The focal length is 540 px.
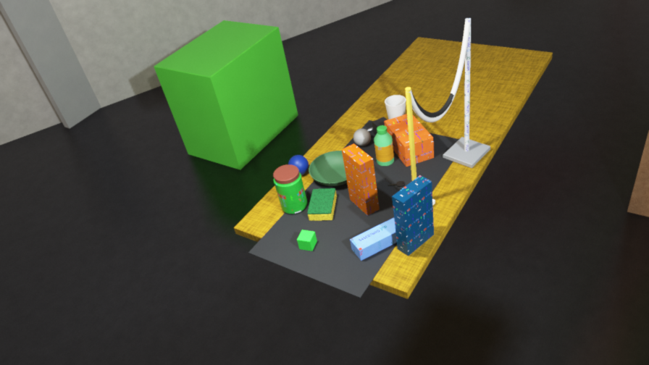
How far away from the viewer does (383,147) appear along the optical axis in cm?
162.0

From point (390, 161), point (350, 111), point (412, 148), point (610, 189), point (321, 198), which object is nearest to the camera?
point (412, 148)

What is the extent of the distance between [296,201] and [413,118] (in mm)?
472

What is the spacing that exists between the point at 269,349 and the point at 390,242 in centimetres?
103.6

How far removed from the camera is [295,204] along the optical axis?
153.4cm

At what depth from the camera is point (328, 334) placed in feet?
7.26

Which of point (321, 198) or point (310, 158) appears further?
point (310, 158)

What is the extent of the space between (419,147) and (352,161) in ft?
0.93

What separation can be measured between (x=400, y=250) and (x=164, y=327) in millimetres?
1411

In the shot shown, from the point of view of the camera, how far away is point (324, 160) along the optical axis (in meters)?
1.70

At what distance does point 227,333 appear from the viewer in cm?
229.7

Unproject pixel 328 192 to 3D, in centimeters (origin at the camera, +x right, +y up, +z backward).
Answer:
(1.1, -2.8, -156.4)

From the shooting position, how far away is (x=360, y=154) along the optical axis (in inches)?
56.12

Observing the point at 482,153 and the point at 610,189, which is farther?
the point at 610,189

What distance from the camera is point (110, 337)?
7.802ft

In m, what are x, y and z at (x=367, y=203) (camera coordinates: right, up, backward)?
(0.118, -0.056, -1.479)

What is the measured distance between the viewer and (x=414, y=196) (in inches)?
50.33

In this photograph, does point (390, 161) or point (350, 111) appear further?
point (350, 111)

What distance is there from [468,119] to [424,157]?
0.568 ft

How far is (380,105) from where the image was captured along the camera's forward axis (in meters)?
1.94

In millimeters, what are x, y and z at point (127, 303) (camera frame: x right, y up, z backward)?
(-912, -563, -2515)

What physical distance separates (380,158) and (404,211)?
40.2 centimetres

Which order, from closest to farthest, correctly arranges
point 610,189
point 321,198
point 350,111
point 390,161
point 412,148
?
point 412,148 → point 321,198 → point 390,161 → point 350,111 → point 610,189
